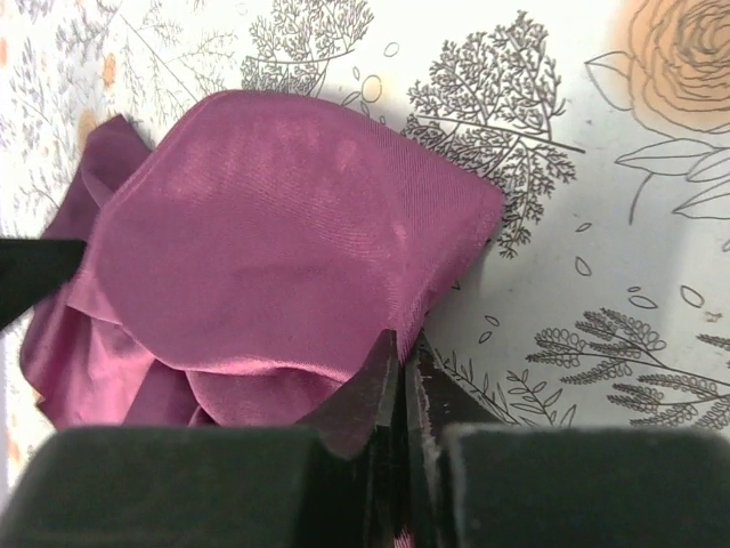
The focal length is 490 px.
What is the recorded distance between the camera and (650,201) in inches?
4.17

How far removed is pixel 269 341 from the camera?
19.0cm

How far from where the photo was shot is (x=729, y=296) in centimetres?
9.6

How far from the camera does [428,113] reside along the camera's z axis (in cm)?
14.7

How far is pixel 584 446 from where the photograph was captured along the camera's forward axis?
3.1cm

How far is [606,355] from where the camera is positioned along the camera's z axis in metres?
0.115

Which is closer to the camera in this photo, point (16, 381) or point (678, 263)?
point (678, 263)

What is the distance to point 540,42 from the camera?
0.399 ft

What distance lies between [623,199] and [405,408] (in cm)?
6.9

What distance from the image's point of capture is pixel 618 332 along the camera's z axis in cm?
11.2

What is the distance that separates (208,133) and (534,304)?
149 mm

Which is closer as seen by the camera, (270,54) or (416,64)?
(416,64)

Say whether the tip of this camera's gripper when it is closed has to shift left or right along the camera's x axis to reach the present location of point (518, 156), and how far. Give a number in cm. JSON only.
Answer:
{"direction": "right", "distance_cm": 2.9}

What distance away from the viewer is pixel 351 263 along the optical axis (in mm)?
169

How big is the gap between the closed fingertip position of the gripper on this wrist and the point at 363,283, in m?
0.028

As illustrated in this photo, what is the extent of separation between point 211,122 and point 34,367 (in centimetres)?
24.4

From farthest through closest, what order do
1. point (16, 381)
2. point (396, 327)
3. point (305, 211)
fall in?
point (16, 381) → point (305, 211) → point (396, 327)

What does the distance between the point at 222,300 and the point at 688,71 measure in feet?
0.574

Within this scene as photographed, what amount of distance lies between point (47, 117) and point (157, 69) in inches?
7.59

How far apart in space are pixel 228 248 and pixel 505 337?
12.3 cm

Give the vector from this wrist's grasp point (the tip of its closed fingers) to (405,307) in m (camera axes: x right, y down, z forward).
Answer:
(0.001, -0.010, 0.004)

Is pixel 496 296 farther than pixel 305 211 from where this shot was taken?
No

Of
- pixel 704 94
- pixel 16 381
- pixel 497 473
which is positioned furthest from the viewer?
pixel 16 381

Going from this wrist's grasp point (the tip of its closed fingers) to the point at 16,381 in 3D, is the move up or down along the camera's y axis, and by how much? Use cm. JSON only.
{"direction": "down", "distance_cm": 9.2}

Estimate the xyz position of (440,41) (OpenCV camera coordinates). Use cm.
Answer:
(2.2, -6.8, 14.3)

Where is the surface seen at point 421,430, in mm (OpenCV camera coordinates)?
(9, 24, 75)

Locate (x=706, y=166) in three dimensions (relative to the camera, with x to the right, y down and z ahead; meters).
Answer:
(0.072, -0.023, 0.098)
